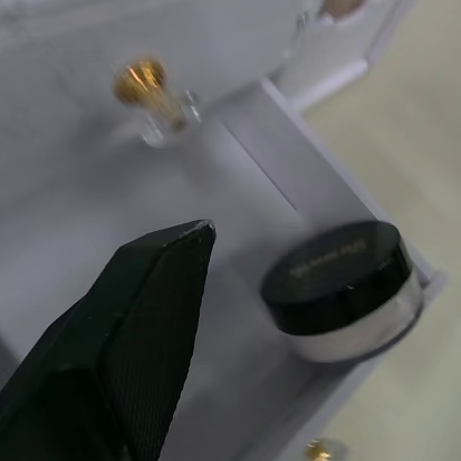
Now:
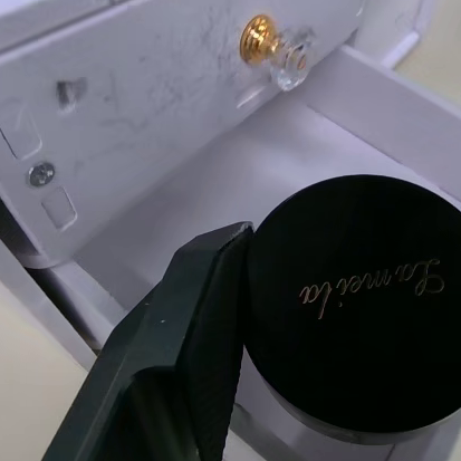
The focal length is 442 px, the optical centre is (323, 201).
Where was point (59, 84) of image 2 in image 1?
out of view
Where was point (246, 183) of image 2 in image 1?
[132, 191]
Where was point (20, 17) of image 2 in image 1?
out of view
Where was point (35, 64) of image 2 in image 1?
out of view
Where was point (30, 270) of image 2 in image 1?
out of view
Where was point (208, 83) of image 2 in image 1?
[65, 121]
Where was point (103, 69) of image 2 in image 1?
out of view
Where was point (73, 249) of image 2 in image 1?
out of view
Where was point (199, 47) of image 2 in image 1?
[52, 89]
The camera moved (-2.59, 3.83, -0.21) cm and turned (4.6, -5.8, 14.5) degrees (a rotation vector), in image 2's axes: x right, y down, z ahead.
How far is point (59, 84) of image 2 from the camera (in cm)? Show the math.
Same point in image 1: out of view, so can't triangulate
Depth ≈ 8.8 cm
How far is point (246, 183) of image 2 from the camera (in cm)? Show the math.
Same point in image 1: (132, 191)
Lens distortion: small
With the camera's turn undone = (132, 191) rotated by (-4.6, 5.8, -14.5) degrees = (190, 267)
Shift in y = 267 - 183 = 84 px
Pixels from centre = 267 - 201 = 66 px
Depth = (focal length · move down - pixels from centre · move ahead) / shift = (442 · 3.83 - 66 · (-0.21)) / 84 = (1692.86 - (-13.86)) / 84 = 1706.72 / 84 = 20.3 cm
